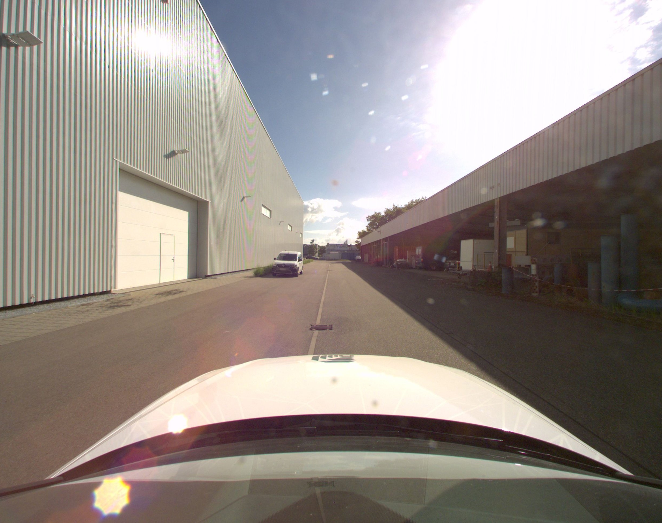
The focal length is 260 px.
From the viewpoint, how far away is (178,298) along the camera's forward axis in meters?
8.58

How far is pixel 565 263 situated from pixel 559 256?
1.20 feet

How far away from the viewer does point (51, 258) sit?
6.61 m

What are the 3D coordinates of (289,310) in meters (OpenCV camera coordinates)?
(-1.18, 1.37, 7.44)

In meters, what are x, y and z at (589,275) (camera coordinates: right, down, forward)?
(7.48, 0.40, 7.60)

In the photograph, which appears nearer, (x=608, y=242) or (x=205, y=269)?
(x=608, y=242)

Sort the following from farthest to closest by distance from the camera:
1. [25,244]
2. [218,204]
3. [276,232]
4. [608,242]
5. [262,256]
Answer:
[276,232] → [262,256] → [218,204] → [608,242] → [25,244]

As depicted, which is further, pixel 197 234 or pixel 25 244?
pixel 197 234

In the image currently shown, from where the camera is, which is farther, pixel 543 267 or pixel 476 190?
pixel 476 190

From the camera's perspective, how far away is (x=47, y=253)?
649cm

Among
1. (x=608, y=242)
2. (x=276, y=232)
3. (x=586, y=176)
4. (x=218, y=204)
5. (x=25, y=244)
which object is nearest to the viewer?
(x=25, y=244)

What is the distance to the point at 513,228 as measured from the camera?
13288 millimetres

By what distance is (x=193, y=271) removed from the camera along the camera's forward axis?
578 inches

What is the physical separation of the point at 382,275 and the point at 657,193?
15.3m

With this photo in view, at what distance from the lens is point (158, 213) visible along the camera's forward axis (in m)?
11.6

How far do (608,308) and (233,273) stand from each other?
18.6 meters

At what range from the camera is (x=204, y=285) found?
11782 millimetres

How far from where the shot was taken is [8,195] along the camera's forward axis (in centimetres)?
571

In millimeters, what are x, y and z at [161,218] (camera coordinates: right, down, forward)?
(-7768, -1946, 11827)

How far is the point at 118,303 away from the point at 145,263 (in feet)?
14.1

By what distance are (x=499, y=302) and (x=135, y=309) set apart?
1020cm

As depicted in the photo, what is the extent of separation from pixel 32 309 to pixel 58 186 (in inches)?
123

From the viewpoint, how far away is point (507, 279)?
31.7ft
